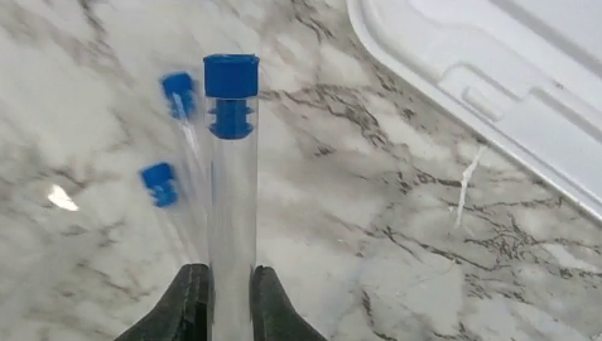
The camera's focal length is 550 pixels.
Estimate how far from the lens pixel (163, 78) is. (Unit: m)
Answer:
Around 0.222 m
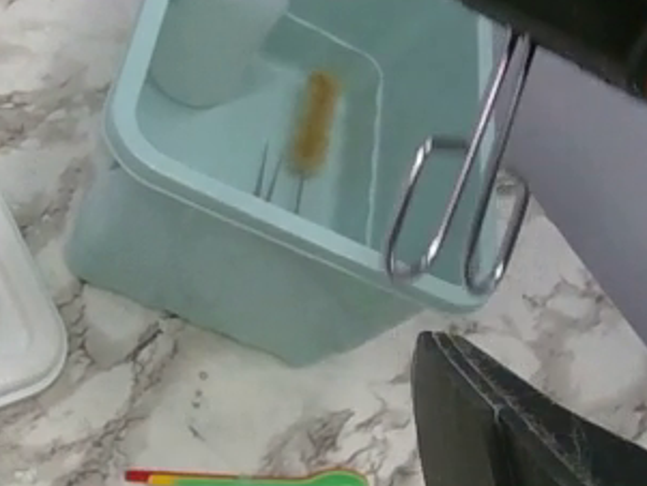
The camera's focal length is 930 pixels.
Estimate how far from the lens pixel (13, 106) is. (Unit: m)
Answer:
Around 0.553 m
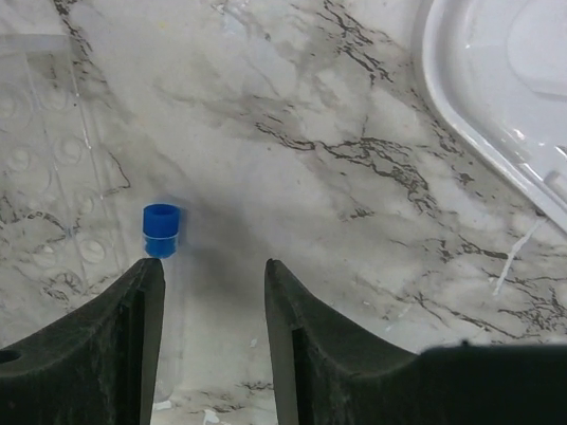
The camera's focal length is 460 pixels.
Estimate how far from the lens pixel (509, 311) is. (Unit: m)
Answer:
Around 0.181 m
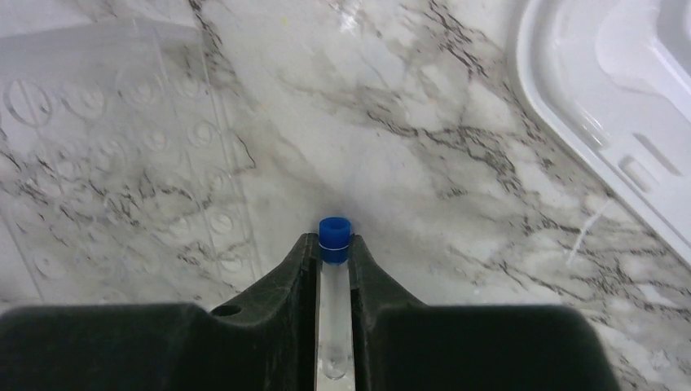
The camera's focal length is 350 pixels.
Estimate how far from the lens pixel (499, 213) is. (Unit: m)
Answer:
Around 0.145 m
